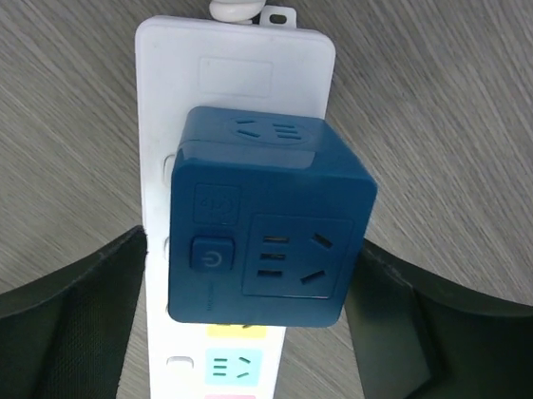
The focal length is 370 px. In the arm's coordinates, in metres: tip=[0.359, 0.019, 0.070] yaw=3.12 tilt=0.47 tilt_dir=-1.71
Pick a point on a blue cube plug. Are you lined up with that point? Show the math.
Blue cube plug: pixel (273, 197)
Where the gripper would land: (243, 237)
Error right in the picture: about 0.007 m
Error up in the picture: about 0.034 m
Picture right, in the arm's axes = (cos(yaw), sin(yaw)) = (cos(3.12), sin(3.12)) = (-1.000, 0.022)
Picture up, in the arm's axes = (-sin(yaw), cos(yaw)) = (-0.022, -1.000)
Move = error right * picture right + error up * picture up = 0.007 * (-1.000, 0.022) + 0.034 * (-0.022, -1.000) = (-0.008, -0.034) m
Target = tip + move = (0.359, 0.019) + (-0.008, -0.034) = (0.351, -0.015) m
Length of the move = sqrt((-0.008)^2 + (-0.034)^2) = 0.035 m
Lined up (within 0.02 m)? 0.035 >= 0.02, so no
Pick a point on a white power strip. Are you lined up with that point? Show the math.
White power strip: pixel (216, 370)
Where the gripper would land: (243, 237)
Error right in the picture: about -0.015 m
Error up in the picture: about -0.109 m
Picture right, in the arm's axes = (cos(yaw), sin(yaw)) = (cos(3.12), sin(3.12)) = (-1.000, 0.022)
Picture up, in the arm's axes = (-sin(yaw), cos(yaw)) = (-0.022, -1.000)
Move = error right * picture right + error up * picture up = -0.015 * (-1.000, 0.022) + (-0.109) * (-0.022, -1.000) = (0.017, 0.109) m
Target = tip + move = (0.359, 0.019) + (0.017, 0.109) = (0.376, 0.128) m
Length of the move = sqrt(0.017^2 + 0.109^2) = 0.110 m
Lined up (within 0.02 m)? 0.110 >= 0.02, so no
